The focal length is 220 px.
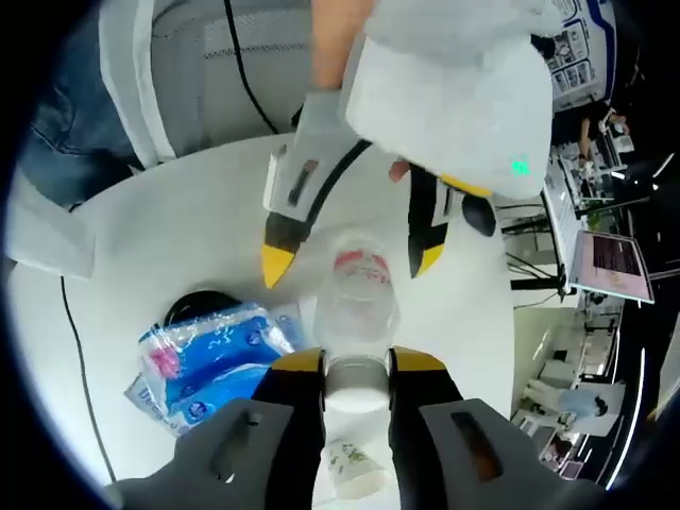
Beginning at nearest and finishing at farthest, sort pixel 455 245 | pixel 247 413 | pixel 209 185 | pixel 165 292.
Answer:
pixel 247 413 → pixel 165 292 → pixel 209 185 → pixel 455 245

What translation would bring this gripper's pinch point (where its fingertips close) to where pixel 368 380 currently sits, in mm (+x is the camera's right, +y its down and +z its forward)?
(-4, 5, -38)

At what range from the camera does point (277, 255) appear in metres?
0.130

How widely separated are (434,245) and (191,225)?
0.760 feet

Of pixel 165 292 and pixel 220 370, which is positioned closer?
pixel 220 370

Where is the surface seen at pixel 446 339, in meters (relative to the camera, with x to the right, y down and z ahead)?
(0.153, 0.148, 0.320)

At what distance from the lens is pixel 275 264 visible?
13.5 centimetres

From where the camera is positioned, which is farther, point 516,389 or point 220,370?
point 516,389

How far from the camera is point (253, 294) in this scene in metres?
0.210

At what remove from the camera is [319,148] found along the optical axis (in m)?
0.096

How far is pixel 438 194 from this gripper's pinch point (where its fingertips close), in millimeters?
103

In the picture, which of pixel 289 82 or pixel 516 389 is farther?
pixel 516 389

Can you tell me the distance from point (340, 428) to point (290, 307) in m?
0.194

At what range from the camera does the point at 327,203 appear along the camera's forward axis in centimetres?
25.5

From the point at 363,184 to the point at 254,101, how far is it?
0.603ft

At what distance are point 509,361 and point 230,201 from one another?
676mm

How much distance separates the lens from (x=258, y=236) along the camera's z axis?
0.219 m

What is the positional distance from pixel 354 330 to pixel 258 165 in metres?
0.204

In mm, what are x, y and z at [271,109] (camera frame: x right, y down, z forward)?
(-103, -176, 234)

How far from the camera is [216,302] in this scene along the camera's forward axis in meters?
0.182

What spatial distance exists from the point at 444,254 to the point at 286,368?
0.306 meters

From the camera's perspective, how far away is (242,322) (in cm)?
16.6

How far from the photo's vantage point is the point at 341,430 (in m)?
0.229

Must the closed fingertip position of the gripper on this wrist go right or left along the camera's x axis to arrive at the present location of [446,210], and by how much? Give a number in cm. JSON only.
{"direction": "right", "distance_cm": 5.9}

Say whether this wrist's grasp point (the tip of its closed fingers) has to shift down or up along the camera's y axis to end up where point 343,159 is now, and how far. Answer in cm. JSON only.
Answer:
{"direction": "up", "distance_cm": 9.8}

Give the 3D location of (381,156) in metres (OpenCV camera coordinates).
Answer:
(0.042, -0.128, 0.296)

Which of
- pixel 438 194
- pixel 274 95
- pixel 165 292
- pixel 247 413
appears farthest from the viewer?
pixel 274 95
